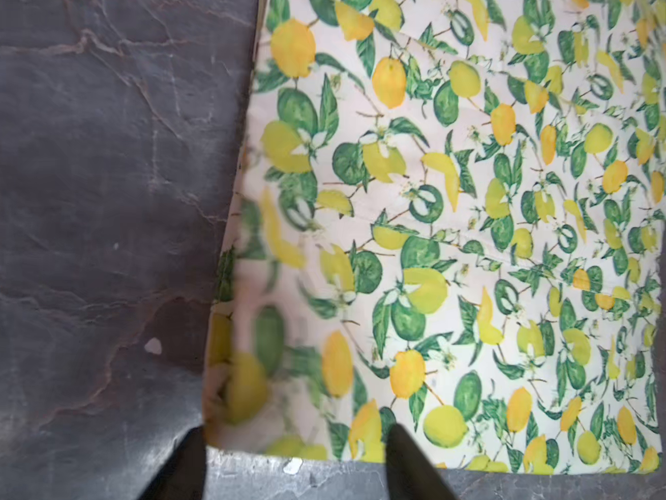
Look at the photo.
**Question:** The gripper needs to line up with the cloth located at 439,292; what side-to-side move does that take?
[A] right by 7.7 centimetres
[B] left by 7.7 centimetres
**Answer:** A

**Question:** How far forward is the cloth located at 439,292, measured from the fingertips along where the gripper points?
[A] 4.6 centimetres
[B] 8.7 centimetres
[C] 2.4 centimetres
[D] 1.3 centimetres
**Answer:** B

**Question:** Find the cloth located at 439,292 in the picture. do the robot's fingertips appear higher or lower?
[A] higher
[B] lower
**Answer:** B

